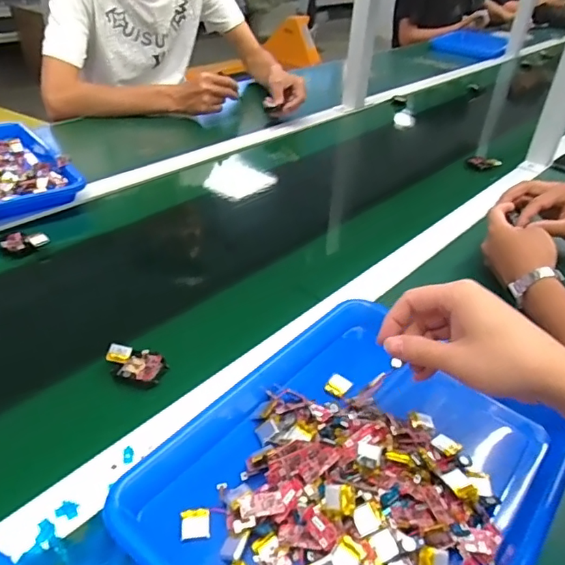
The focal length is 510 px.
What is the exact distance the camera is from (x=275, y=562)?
34.0 cm

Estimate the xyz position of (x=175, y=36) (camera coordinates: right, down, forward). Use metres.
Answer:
(-0.246, -0.563, 1.174)

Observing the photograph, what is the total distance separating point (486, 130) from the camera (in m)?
1.814

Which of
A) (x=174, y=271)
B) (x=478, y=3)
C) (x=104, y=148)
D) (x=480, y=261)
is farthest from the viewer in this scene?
(x=478, y=3)

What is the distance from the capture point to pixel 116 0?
1.068m

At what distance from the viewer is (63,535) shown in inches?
14.04

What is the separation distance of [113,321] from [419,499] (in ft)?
3.466

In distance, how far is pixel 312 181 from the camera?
1280mm

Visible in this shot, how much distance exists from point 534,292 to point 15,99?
8.310 feet

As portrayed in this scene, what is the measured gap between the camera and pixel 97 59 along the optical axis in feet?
3.687

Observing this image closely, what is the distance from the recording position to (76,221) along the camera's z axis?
0.786 metres

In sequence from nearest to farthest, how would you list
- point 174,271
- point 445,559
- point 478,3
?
point 445,559 < point 174,271 < point 478,3

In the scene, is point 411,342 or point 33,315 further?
point 33,315

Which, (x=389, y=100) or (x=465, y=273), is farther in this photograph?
(x=389, y=100)

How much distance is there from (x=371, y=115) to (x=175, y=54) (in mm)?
480

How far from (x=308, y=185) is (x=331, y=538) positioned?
3.373 ft

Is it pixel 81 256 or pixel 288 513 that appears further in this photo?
pixel 81 256

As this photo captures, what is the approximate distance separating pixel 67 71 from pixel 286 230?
2.021 ft

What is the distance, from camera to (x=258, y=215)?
52.46 inches

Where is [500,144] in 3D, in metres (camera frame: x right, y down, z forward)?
(0.807, -0.512, 1.901)

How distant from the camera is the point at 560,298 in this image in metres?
0.530

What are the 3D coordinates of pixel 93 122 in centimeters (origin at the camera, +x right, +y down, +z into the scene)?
(-39.5, -33.5, 107.6)

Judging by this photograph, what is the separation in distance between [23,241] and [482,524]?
0.576 m
